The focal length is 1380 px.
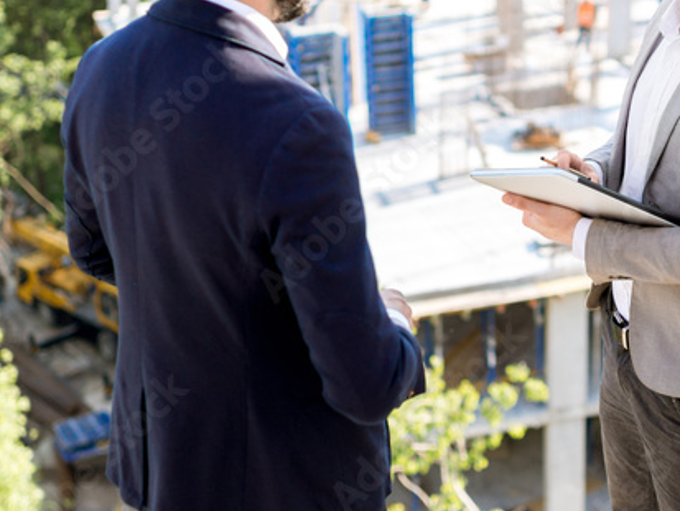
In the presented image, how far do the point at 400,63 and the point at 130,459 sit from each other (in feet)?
61.5

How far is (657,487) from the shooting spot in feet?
9.56

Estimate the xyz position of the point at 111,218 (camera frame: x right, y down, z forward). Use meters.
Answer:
(-0.39, -0.06, 2.42)

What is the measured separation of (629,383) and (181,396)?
107 cm

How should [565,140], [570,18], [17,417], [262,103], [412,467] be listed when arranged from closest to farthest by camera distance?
[262,103] → [412,467] → [17,417] → [565,140] → [570,18]

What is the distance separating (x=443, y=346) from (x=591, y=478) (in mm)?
3426

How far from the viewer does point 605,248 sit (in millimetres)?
2717

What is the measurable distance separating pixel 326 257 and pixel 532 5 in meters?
26.7

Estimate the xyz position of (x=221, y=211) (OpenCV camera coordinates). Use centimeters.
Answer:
(-19, -7, 222)

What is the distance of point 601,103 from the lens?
22957 millimetres

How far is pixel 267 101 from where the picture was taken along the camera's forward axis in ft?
7.15

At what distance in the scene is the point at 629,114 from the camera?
299 centimetres

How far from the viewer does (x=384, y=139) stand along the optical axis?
21.6m

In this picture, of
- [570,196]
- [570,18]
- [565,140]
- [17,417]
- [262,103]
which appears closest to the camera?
[262,103]

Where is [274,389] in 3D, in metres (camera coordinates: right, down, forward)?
(-0.11, 0.22, 2.35)

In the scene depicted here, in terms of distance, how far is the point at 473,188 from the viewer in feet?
65.2

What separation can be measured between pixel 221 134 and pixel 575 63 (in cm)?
2201

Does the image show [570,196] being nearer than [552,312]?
Yes

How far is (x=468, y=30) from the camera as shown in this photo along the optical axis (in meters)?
26.7

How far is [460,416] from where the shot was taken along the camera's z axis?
12.3 meters

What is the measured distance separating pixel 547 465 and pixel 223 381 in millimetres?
16692

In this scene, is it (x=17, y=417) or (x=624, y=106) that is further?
(x=17, y=417)

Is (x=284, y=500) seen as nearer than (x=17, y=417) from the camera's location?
Yes
